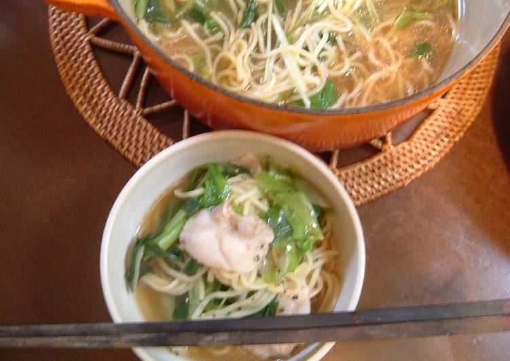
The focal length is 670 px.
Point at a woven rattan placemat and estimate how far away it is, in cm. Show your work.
Location: (151, 139)
Endpoints: (62, 78), (453, 142)
Size in pixels = √((453 - 62)² + (142 - 78)²) = 396 px
Physical size ≈ 28.8 cm
Depth = focal length · physical size / size in pixels = 670 · 28.8 / 396 = 48.7 cm
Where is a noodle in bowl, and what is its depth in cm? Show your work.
Location: (216, 153)
Endpoints: (108, 218), (361, 235)
Size in pixels = √((361 - 108)² + (235 - 218)²) = 254 px
Physical size ≈ 16.1 cm
Depth = focal length · physical size / size in pixels = 670 · 16.1 / 254 = 42.5 cm
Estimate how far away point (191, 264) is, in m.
0.434
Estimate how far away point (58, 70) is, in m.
0.497
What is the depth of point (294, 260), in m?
0.429
